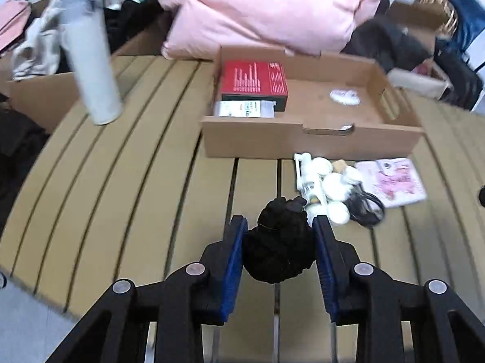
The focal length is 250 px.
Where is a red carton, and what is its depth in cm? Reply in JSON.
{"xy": [245, 80], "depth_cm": 38.7}
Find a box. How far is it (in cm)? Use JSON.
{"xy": [381, 127], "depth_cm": 31.3}
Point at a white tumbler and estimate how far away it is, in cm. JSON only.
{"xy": [85, 41], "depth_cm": 22.9}
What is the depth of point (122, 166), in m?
0.29
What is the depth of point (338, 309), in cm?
6.2
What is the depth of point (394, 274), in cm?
25.0
